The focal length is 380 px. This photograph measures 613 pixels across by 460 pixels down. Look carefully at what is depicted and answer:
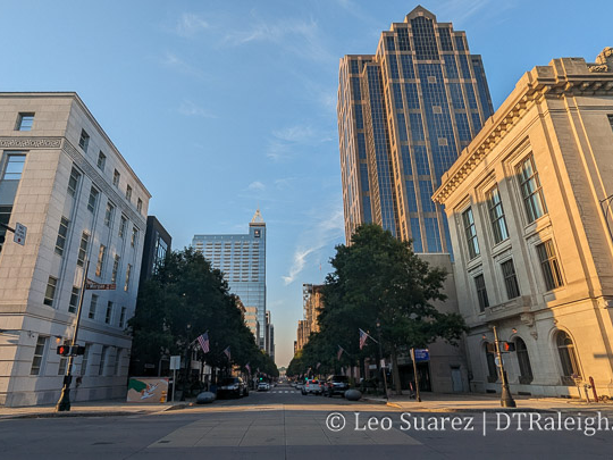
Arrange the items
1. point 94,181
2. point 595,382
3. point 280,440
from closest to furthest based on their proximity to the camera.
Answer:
point 280,440, point 595,382, point 94,181

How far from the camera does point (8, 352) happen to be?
75.8 feet

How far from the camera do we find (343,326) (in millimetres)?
38747

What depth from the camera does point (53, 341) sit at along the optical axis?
1052 inches

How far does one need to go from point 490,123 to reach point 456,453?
33.6 metres

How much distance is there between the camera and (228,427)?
13.5 metres

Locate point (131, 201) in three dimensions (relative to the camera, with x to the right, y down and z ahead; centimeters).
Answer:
(-1979, -318, 4172)

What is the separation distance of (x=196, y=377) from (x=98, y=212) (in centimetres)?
3371

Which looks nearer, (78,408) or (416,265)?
(78,408)

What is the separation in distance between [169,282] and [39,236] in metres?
16.5

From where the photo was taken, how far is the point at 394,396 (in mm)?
34608

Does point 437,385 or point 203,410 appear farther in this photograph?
point 437,385

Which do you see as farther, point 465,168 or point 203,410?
point 465,168

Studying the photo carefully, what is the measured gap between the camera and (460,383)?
4200 cm

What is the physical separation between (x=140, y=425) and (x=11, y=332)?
15122 millimetres

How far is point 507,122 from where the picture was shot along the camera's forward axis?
33.6 meters

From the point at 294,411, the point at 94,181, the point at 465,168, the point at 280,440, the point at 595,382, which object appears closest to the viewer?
the point at 280,440

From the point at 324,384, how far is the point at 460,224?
27.2 m

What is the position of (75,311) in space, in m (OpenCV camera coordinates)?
(-18.96, 6.70, 30.11)

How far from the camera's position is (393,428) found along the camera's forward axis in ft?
42.9

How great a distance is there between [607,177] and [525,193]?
611 centimetres

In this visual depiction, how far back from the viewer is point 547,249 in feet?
98.3

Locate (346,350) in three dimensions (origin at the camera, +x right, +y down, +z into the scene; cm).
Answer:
(492, 1504, 4790)
